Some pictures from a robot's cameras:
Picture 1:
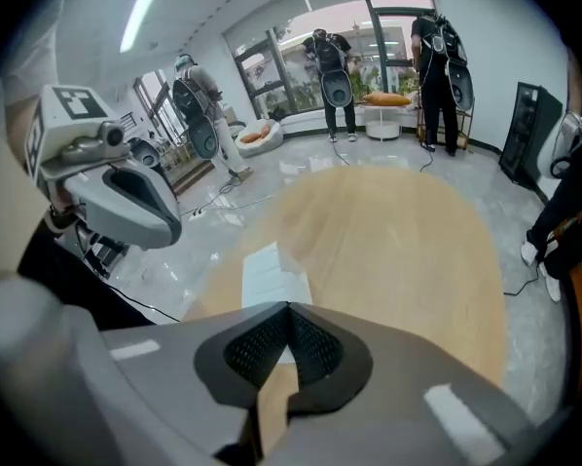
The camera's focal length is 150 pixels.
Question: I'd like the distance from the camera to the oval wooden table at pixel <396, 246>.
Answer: 199 millimetres

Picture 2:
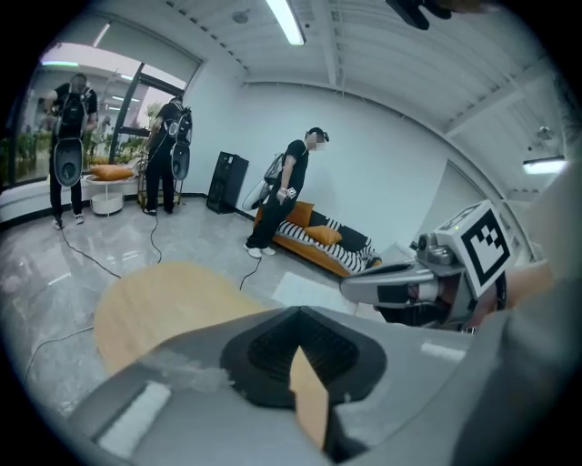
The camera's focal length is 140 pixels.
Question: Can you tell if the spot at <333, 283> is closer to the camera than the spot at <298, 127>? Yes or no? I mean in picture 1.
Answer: Yes

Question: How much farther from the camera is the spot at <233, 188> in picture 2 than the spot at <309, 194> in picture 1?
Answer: 1855 millimetres

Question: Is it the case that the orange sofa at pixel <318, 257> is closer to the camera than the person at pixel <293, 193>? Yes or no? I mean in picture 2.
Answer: No

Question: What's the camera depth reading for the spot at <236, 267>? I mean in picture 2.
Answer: 1246 millimetres

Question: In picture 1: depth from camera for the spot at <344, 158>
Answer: 1404 millimetres

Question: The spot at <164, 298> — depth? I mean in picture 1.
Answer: 901 millimetres

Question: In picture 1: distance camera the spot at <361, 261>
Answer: 202 millimetres

